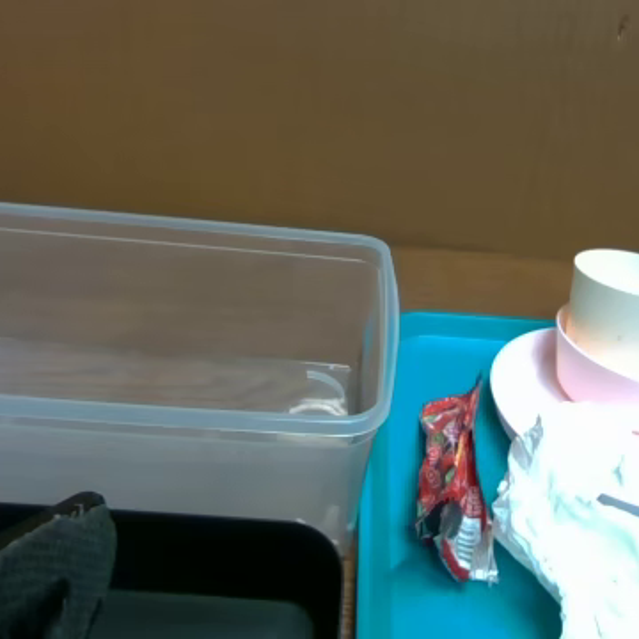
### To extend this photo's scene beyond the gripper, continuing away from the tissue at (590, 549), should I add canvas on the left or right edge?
left

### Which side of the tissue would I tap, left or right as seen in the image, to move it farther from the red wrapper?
left

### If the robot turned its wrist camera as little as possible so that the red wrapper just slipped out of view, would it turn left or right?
left

